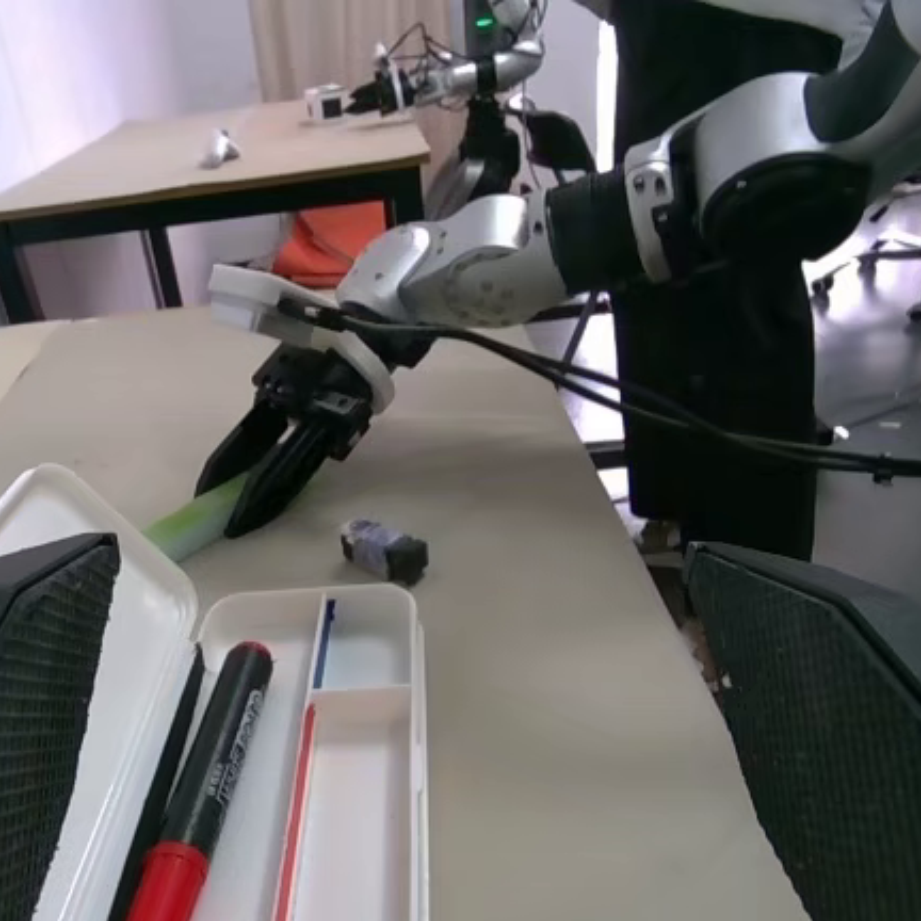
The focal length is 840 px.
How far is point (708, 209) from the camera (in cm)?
32.9
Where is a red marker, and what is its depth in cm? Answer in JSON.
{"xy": [180, 862], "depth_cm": 22.1}
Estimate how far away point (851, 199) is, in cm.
31.4
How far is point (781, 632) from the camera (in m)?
0.083
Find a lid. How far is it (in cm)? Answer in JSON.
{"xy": [45, 506], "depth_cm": 27.6}
